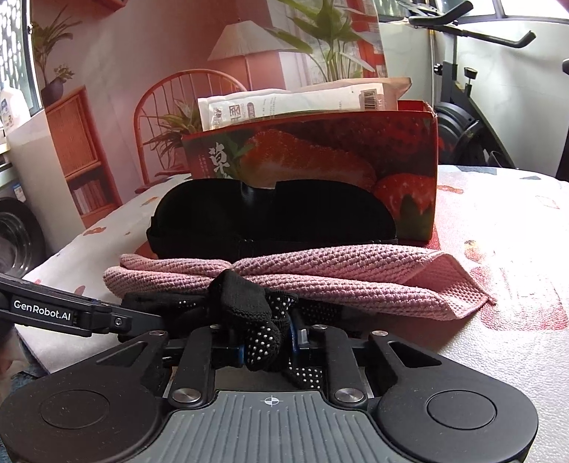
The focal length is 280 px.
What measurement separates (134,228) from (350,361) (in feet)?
1.528

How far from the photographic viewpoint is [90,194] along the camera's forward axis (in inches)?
32.55

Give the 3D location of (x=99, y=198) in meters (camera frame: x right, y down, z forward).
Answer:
(-0.674, -0.133, 0.844)

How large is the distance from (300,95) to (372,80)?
83mm

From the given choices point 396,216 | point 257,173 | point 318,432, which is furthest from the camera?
point 257,173

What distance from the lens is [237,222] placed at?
0.234 m

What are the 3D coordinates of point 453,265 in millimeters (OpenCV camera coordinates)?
(120, 22, 168)

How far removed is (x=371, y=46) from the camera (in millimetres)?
789

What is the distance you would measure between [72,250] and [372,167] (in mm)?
521

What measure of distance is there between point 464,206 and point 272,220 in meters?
0.267

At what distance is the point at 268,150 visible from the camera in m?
0.291

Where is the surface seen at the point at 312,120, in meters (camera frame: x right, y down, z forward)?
(0.028, -0.108, 0.253)

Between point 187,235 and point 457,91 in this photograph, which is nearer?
point 187,235

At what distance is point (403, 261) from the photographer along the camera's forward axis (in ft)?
0.491

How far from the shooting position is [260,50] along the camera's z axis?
75.2 centimetres

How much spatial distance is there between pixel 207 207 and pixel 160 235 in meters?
0.058

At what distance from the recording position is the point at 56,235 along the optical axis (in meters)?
1.088

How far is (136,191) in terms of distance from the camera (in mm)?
878

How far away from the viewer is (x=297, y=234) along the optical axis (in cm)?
22.2

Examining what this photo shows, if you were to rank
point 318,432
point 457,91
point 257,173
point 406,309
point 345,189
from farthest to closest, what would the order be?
1. point 457,91
2. point 257,173
3. point 345,189
4. point 406,309
5. point 318,432

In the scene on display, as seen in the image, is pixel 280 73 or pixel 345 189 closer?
pixel 345 189

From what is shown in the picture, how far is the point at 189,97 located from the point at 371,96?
72.7 centimetres

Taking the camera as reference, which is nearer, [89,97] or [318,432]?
[318,432]
